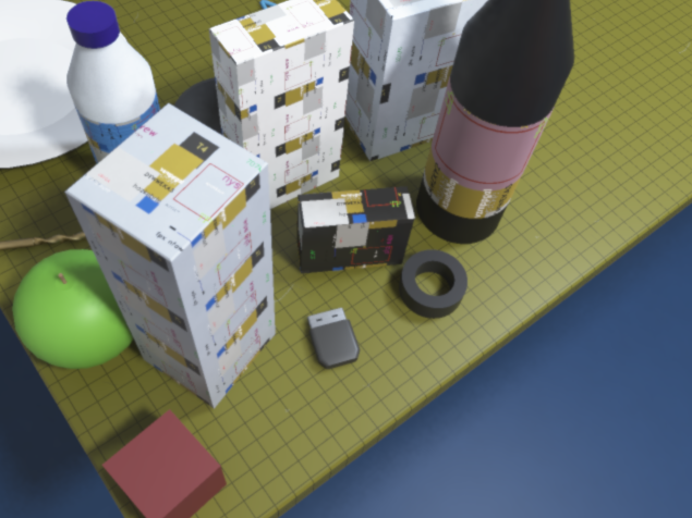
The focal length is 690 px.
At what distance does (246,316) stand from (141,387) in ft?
0.371

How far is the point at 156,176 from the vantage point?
344 mm

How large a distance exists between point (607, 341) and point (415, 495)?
466 mm

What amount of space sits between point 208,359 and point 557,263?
1.021ft

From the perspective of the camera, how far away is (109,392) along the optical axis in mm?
504

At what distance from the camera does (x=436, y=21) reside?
0.510 metres

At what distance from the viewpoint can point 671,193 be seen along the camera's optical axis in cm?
63.5

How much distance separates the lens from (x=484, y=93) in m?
0.443

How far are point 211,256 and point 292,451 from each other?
194 mm

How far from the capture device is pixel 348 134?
2.105 ft

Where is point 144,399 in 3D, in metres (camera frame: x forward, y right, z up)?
(0.503, -0.144, -0.101)

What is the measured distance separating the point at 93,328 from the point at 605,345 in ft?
3.387

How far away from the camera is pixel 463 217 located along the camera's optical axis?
1.819 ft

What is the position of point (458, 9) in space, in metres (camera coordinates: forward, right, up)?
(0.509, 0.083, 0.185)

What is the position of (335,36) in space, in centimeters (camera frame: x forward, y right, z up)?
(46.8, -0.7, 15.0)

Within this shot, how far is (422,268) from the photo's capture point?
0.563 m

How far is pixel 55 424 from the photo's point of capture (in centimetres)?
112.3
